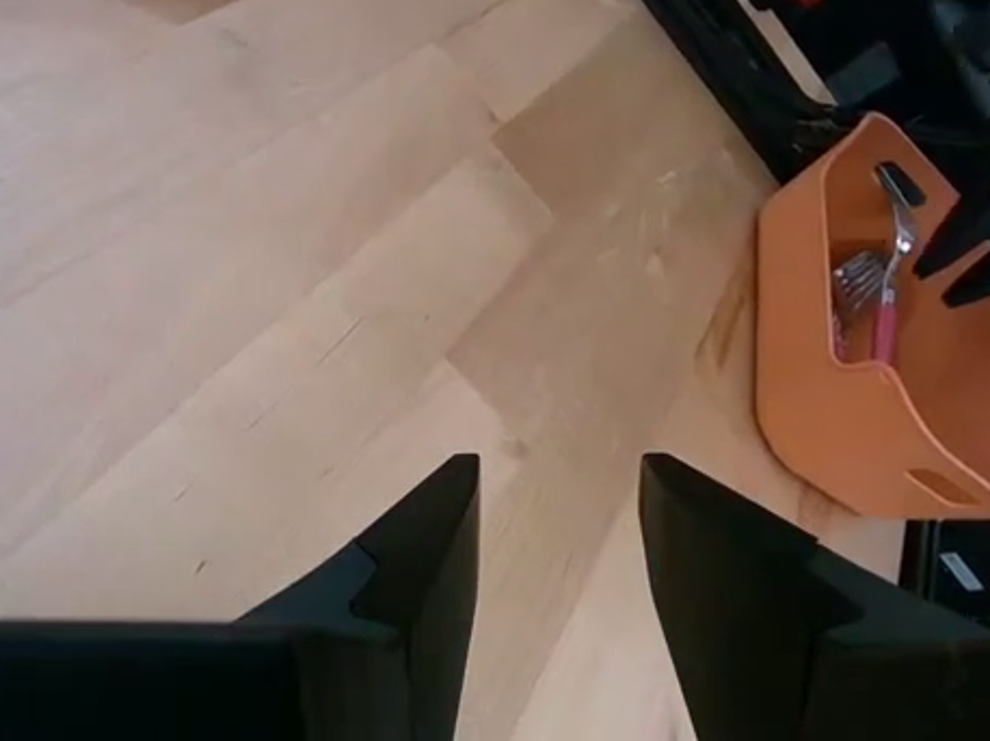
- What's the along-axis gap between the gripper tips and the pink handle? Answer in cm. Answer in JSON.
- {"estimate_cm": 32.7}
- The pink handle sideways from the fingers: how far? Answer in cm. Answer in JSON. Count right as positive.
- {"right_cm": 23.8}
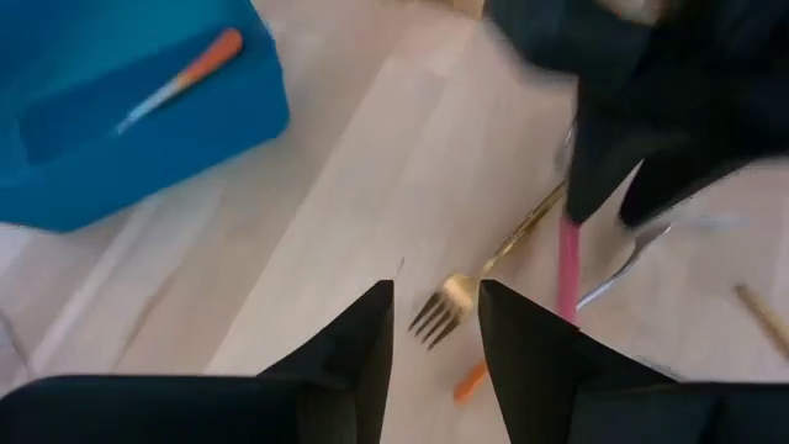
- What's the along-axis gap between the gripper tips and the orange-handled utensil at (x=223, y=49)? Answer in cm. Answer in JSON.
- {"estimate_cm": 21.2}
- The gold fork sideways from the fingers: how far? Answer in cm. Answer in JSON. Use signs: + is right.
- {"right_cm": 1.8}
